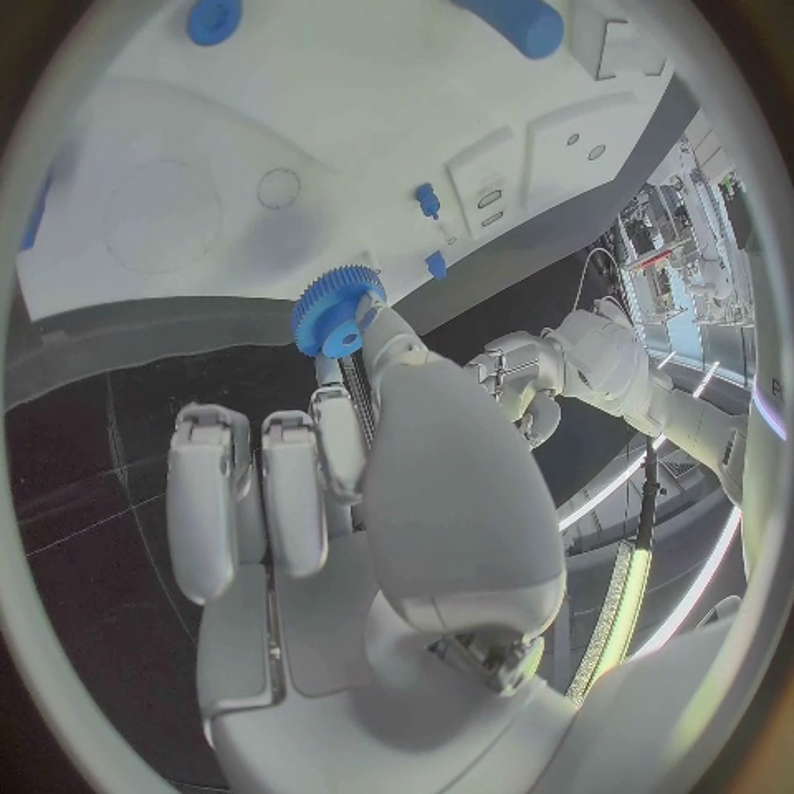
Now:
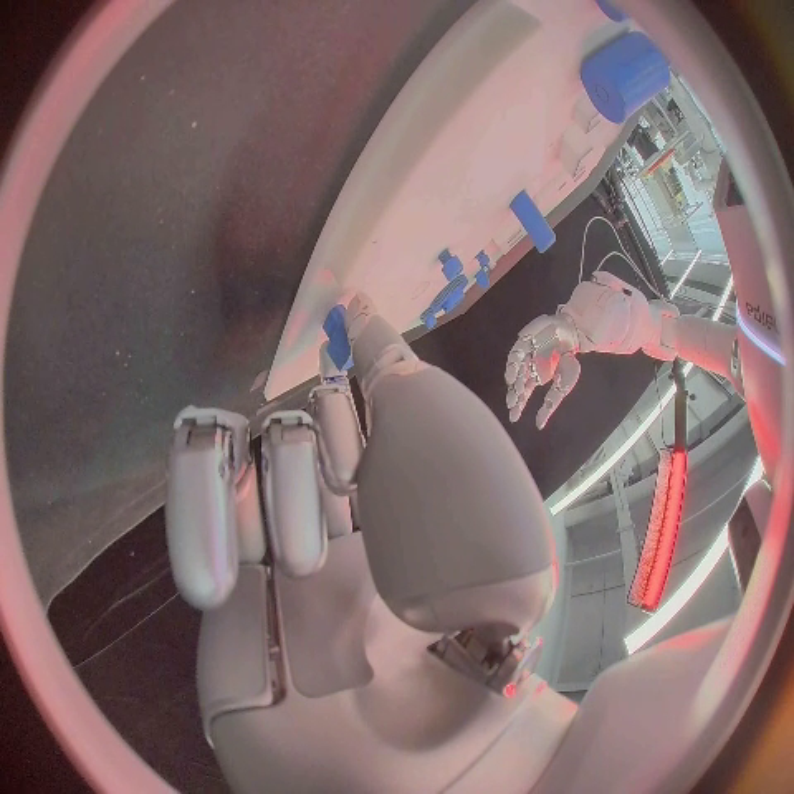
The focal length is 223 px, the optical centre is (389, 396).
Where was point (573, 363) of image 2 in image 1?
[552, 405]
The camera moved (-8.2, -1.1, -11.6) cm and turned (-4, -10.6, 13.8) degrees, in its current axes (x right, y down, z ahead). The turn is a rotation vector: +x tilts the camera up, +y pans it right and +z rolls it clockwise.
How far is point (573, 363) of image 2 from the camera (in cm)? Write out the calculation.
Same point in image 1: (552, 405)
Lens distortion: too large to triangulate
Depth by eye ~ 30.2 cm
